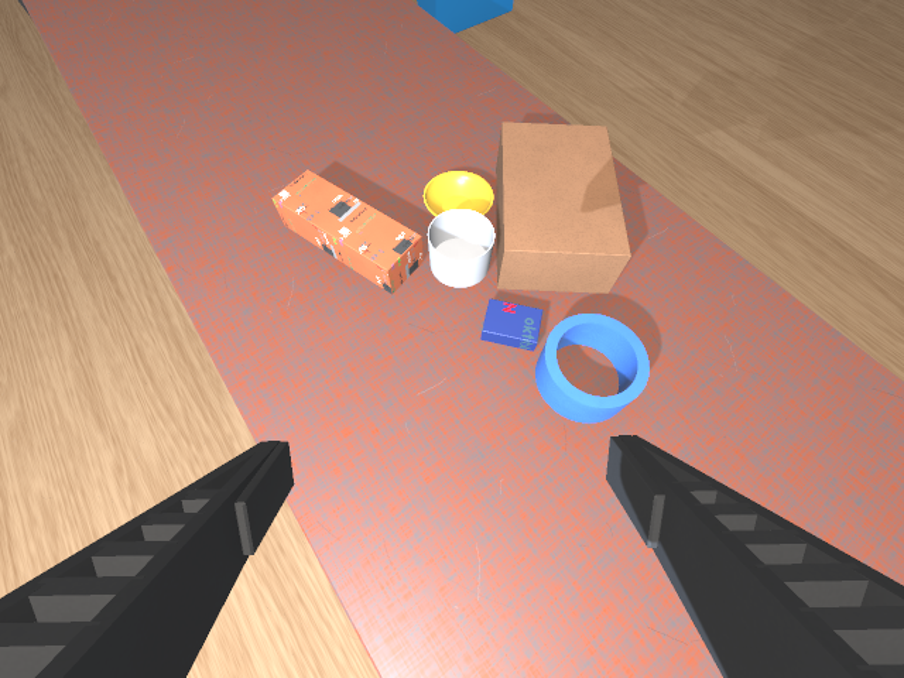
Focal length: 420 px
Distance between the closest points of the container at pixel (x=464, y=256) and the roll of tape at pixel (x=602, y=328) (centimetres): 10.7 centimeters
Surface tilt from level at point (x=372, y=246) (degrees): 0 deg
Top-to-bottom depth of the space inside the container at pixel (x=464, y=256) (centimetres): 4.7 centimeters
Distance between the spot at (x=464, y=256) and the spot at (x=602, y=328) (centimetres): 18.2 centimeters
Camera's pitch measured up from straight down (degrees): 27 deg
